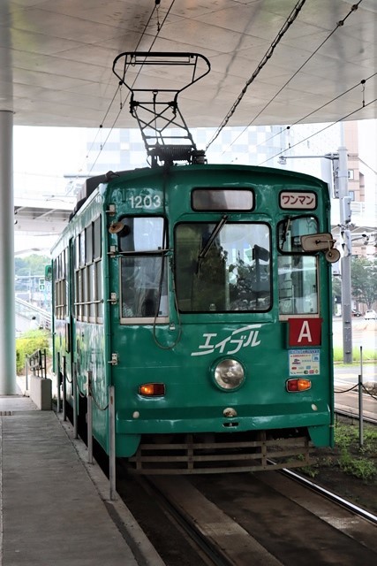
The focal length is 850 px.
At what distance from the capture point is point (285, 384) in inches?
312

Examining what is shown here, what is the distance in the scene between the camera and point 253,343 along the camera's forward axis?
7.86 m

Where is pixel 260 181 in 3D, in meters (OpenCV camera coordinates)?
(0.68, -0.95, 8.00)

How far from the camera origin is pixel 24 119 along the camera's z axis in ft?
78.6

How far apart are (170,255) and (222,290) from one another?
1.90 ft

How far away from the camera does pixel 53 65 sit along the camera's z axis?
19.0m

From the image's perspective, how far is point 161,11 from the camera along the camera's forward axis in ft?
49.6

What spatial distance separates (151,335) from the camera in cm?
775

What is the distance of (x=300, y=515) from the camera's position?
760 centimetres

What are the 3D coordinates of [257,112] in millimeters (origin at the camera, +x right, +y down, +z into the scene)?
(1963, -4845, 24328)

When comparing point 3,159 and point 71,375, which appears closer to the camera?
point 71,375

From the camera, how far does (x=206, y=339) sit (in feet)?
25.5

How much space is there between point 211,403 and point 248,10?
31.8 ft

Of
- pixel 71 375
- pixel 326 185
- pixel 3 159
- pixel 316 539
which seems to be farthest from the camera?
pixel 3 159

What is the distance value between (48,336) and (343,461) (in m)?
32.1

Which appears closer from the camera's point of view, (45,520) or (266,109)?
(45,520)

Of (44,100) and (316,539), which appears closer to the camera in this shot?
(316,539)

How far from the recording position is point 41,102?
22.2 meters

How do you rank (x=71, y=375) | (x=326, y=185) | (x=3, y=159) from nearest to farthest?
(x=326, y=185), (x=71, y=375), (x=3, y=159)

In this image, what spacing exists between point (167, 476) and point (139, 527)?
9.32 feet

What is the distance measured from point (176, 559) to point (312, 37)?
13.0m

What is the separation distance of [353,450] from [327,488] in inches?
93.8

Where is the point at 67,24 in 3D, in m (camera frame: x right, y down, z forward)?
(-2.27, -4.85, 16.03)
